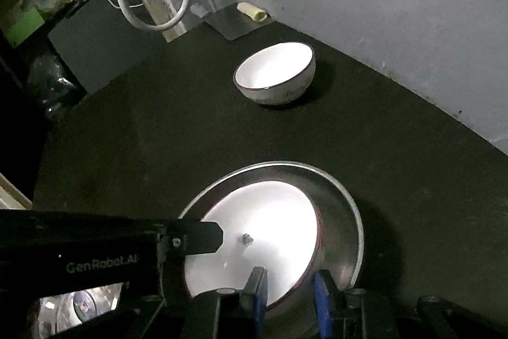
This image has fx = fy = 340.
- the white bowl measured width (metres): 0.08
